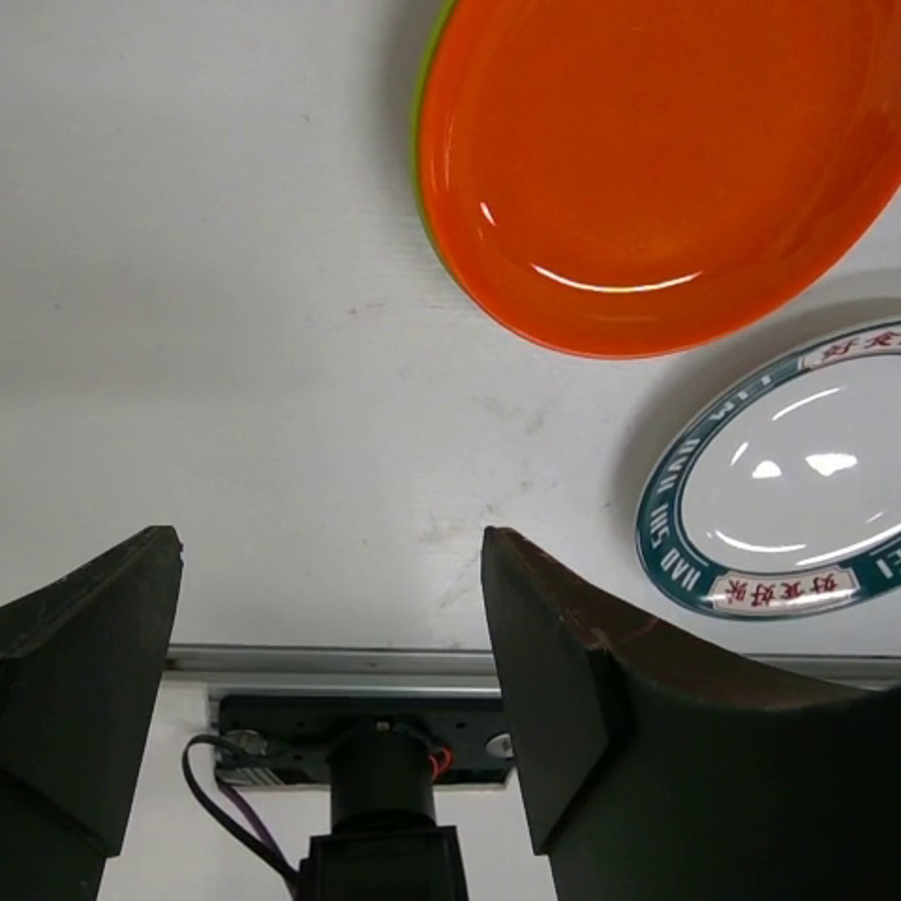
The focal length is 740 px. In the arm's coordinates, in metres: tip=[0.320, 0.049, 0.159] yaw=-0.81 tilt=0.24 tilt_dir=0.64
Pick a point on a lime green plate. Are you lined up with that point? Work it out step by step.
Lime green plate: pixel (425, 68)
Spot straight below the gripper: (325, 262)
Error right in the image ≈ 0.029 m
Error up in the image ≈ 0.067 m
Image right, in the arm's axes = (cos(yaw), sin(yaw)) = (cos(-0.81), sin(-0.81)) = (0.689, -0.724)
Image up, in the arm's axes = (-sin(yaw), cos(yaw)) = (0.724, 0.689)
Move = error right × image right + error up × image up = 0.029 × (0.689, -0.724) + 0.067 × (0.724, 0.689) = (0.068, 0.025) m
Target = tip + move = (0.320, 0.049) + (0.068, 0.025) = (0.388, 0.074) m
Length of the move = √(0.068² + 0.025²) = 0.072 m
Lined up (within 0.02 m)? 0.072 ≥ 0.02, so no
